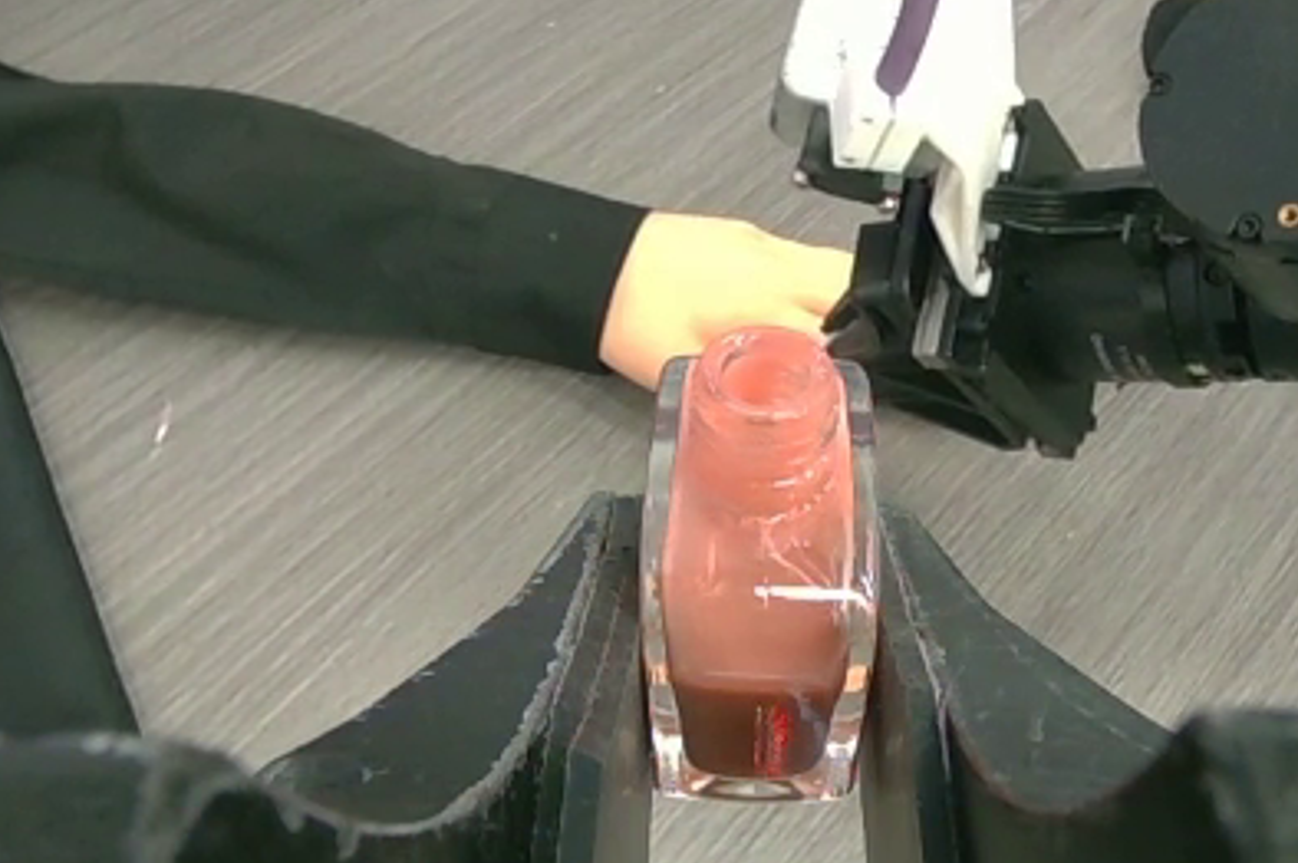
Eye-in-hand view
how wide the polish bottle is, in centimetres? Reply in plain English. Answer: roughly 1.9 cm
What's the range from the camera to the polish bottle, in centimetres? Reply in plain English. Answer: Somewhere near 10.6 cm.
The long black sleeve at (248, 209) from the polish bottle at (762, 548), distance, in centimetres? Reply in plain English. Answer: The distance is about 41.2 cm.
